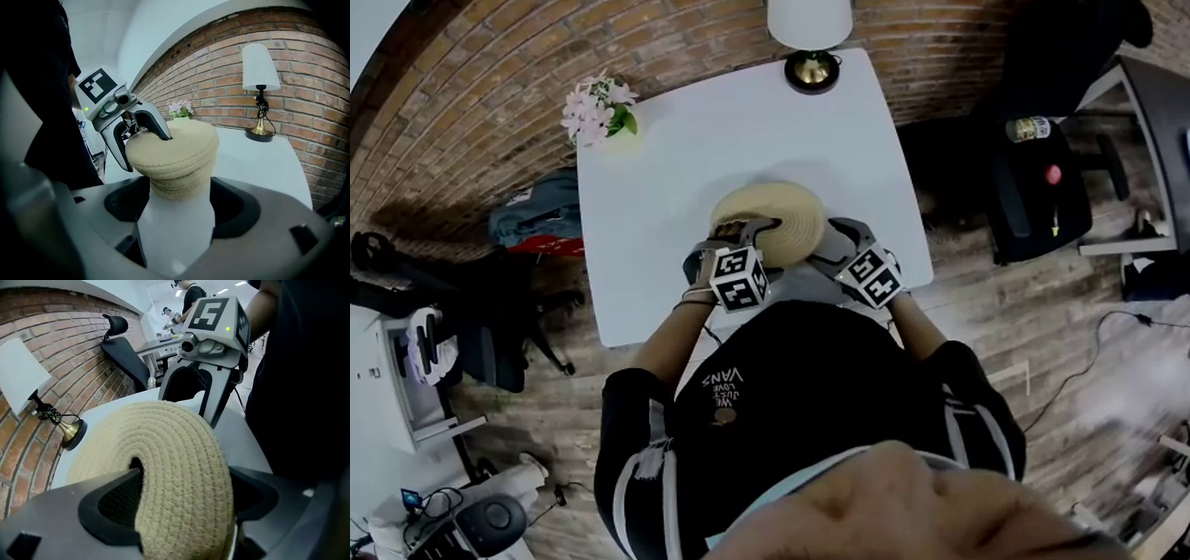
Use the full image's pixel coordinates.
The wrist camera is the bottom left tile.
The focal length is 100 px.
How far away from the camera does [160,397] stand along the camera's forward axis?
0.18 meters

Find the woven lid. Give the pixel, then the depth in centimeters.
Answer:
(166,449), 10.9 centimeters

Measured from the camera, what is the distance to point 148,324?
1830 millimetres

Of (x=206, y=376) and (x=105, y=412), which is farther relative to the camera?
(x=105, y=412)

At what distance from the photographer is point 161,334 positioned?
2.45 meters

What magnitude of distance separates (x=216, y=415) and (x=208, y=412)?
0.01 metres

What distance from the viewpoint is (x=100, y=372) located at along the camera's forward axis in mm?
597

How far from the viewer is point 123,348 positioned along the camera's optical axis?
2.403 ft

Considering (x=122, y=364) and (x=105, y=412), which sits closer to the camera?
(x=105, y=412)

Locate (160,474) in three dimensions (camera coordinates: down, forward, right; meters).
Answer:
(0.056, 0.100, -0.015)

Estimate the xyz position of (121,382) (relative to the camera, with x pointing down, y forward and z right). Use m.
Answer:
(-0.339, 0.846, -0.489)

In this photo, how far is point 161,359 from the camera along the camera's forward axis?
3.486 feet

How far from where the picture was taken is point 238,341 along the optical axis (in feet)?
0.29

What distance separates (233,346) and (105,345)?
2.599 ft

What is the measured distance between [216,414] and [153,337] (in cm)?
285.4

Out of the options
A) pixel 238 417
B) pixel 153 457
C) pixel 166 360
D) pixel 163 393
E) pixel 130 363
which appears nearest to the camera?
pixel 153 457

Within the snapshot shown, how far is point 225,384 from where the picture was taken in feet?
0.38

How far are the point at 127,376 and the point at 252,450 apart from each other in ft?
3.76
